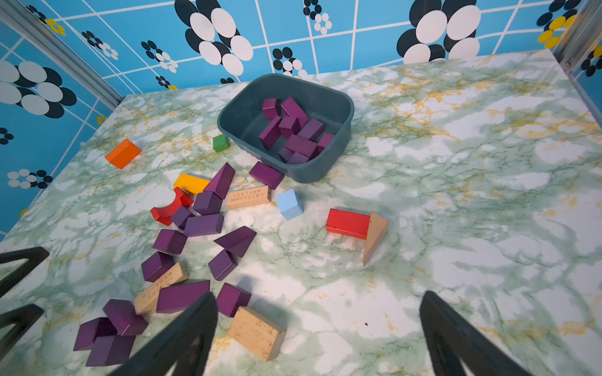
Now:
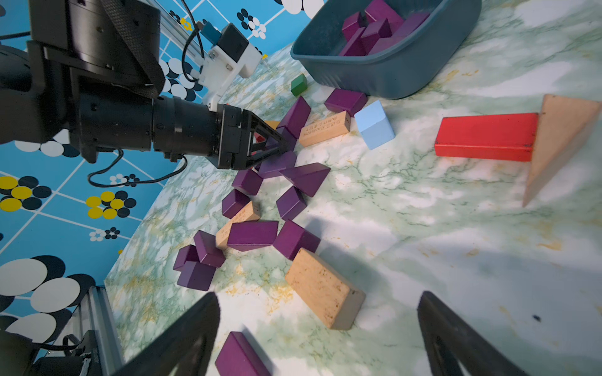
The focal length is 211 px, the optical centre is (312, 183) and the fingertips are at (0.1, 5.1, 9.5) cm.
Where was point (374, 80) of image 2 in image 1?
[288, 170]
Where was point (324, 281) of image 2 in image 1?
[260, 329]
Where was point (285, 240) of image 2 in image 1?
[224, 302]
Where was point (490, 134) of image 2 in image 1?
[351, 225]
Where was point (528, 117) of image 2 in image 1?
[366, 217]
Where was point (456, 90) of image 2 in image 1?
[337, 185]
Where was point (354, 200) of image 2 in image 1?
[276, 260]
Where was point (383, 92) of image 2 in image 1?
[295, 179]
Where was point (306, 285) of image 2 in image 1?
[246, 335]
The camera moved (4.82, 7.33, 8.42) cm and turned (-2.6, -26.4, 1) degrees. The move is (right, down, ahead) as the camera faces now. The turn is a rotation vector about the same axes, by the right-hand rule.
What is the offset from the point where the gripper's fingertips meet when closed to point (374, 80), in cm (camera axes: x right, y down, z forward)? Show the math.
Match in image 1: (288, 170)
Lens distortion: small
Corrected for the turn = (288, 170) rotated by (2.6, 26.4, -1) degrees = (388, 159)
Shift in y = 159 - 80 = 79 px
Pixels from centre = 159 - 183 = -24 px
Depth = (focal length × move down - pixels from centre × move ahead) / shift = (211 × 7.33 - (-24) × 8.42) / 79 = (1546.63 - (-202.08)) / 79 = 1748.71 / 79 = 22.1 cm
Right of the camera ≈ 6.5 cm
Down from the camera ≈ -10.2 cm
From the fingertips = (right, down, depth) - fingertips = (6.5, -10.2, 22.1) - (0.1, 5.1, 9.5) = (6.4, -15.3, 12.6) cm
If I closed now, would that point be between the fingertips? no
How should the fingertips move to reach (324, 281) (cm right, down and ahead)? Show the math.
Match in image 1: (260, 329)
Lens distortion: small
Corrected for the turn = (260, 329) rotated by (2.6, 26.4, -1) degrees = (362, 315)
Shift in x = 362 - 324 = 38 px
Pixels from centre = 362 - 312 = 50 px
Depth = (focal length × move right - pixels from centre × move ahead) / shift = (211 × 4.82 - 50 × 8.42) / 38 = (1017.02 - 421) / 38 = 596.02 / 38 = 15.7 cm
Right of the camera ≈ 0.9 cm
Down from the camera ≈ 6.9 cm
From the fingertips = (right, down, depth) - fingertips = (0.9, 6.9, 15.7) - (0.1, 5.1, 9.5) = (0.8, 1.8, 6.2) cm
If I closed now, would that point be between the fingertips? no
